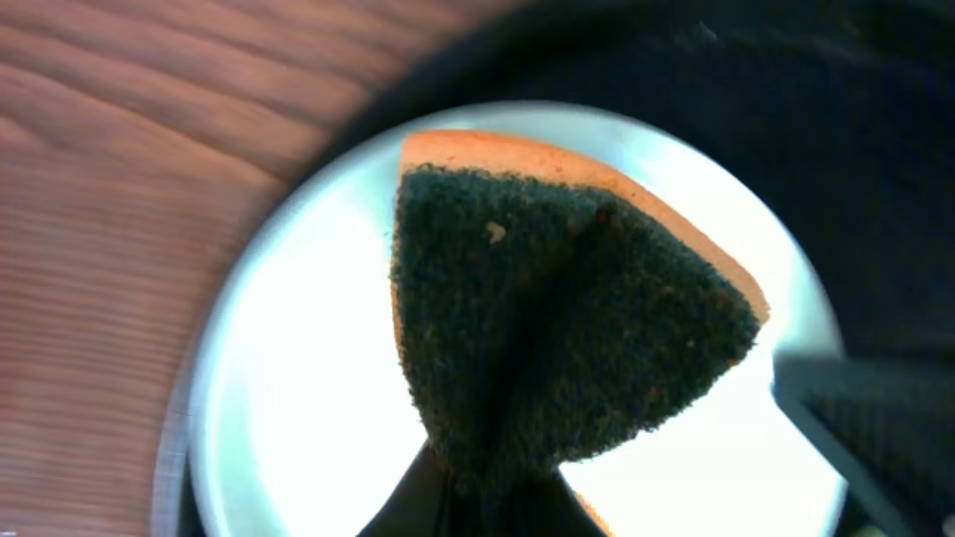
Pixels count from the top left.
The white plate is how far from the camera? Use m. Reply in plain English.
The camera is 0.155 metres from the white plate.
